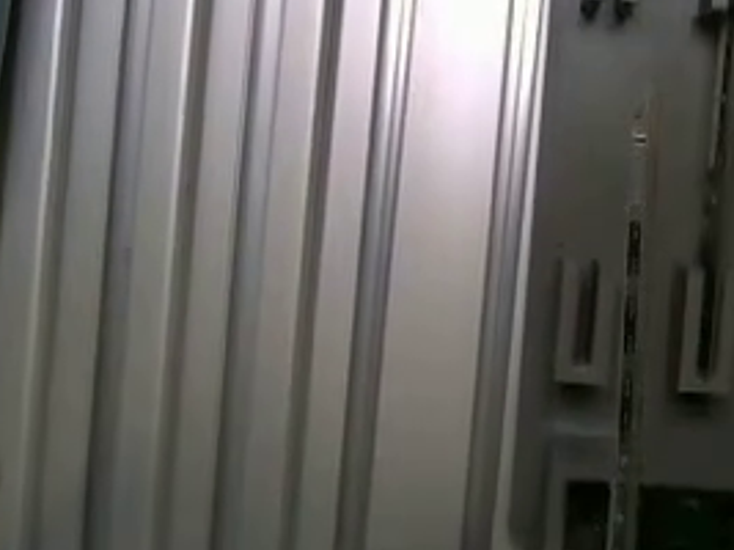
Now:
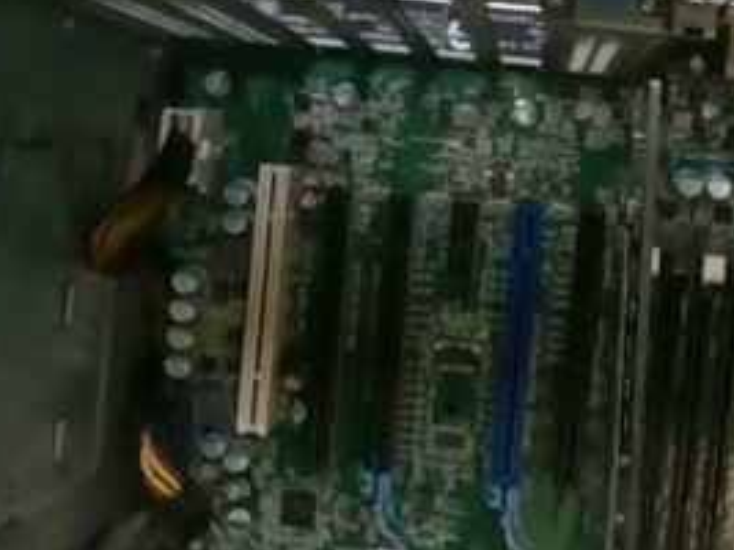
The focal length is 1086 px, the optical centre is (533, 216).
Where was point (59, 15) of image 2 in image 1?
out of view
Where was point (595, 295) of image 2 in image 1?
out of view
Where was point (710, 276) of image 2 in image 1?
out of view
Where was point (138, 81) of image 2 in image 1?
out of view
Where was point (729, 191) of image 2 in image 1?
out of view
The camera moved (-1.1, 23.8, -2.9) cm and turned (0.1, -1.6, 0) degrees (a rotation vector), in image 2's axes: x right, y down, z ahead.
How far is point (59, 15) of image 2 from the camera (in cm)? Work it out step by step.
Same point in image 1: out of view, so can't triangulate
Depth by eye: about 27.4 cm
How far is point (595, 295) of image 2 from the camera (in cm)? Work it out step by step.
Same point in image 1: out of view, so can't triangulate
Depth by eye: about 35.0 cm
